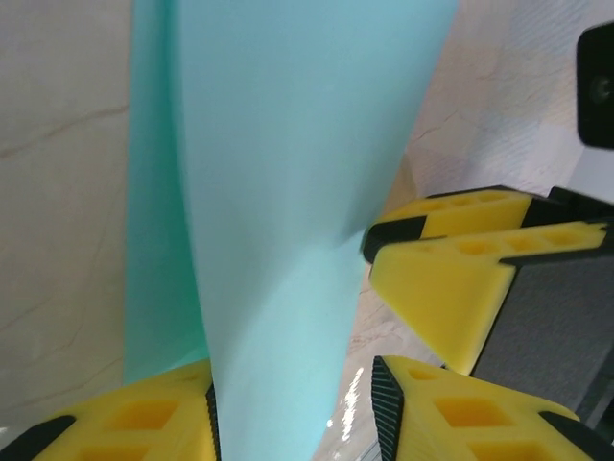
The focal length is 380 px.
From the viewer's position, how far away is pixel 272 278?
10.9 centimetres

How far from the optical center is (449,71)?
5.39 inches

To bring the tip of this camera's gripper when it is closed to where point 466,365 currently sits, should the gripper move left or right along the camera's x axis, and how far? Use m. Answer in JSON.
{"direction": "right", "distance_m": 0.044}

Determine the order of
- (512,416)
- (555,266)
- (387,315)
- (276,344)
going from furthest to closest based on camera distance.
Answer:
(387,315)
(276,344)
(555,266)
(512,416)

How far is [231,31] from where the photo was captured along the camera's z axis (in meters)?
0.070

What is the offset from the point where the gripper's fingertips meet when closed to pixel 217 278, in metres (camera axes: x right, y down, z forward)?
(-0.022, -0.024, 0.000)

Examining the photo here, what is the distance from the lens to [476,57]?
0.148m

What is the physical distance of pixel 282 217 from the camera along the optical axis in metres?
0.102

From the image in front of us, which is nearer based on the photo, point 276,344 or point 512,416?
point 512,416

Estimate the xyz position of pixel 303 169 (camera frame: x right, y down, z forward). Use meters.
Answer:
(0.001, -0.017, 0.100)

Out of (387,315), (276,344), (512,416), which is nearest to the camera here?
(512,416)

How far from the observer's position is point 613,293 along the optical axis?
0.094 meters

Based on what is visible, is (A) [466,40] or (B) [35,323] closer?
(B) [35,323]

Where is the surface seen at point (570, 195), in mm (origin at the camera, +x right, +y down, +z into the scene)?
(107, -14, 148)

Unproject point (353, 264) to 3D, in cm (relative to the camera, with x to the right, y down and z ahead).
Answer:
(2.0, 1.2, 14.4)

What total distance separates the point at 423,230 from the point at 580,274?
2.10 inches

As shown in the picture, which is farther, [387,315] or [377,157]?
[387,315]

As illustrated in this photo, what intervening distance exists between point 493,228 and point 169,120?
0.399 ft

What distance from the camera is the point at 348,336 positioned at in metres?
0.170

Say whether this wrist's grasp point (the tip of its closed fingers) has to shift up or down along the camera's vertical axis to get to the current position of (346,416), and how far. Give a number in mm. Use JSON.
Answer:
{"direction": "down", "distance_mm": 72}

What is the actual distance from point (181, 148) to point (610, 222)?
0.122m

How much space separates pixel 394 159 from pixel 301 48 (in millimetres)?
62

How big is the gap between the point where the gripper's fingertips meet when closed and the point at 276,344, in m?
0.033

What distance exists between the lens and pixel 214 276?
0.303 ft

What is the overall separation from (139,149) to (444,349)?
9.3cm

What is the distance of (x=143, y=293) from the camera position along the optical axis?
0.081m

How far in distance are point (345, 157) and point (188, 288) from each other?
58 millimetres
